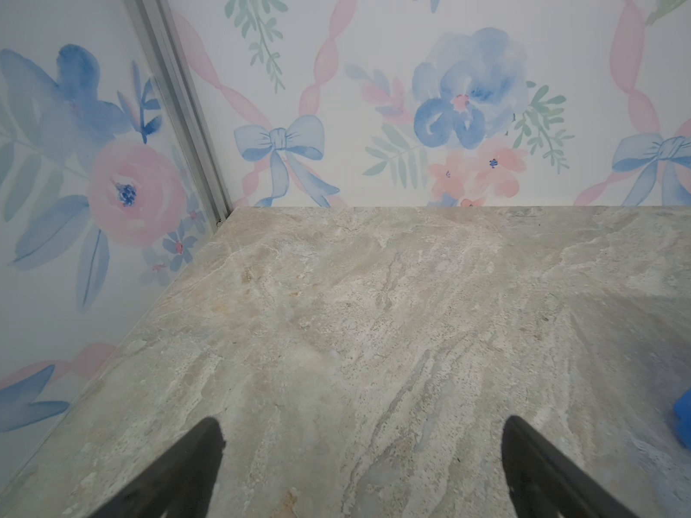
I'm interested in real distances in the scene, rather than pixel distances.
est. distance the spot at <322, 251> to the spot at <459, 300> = 18.4 cm
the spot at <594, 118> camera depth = 38.2 cm
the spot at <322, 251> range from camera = 39.2 cm
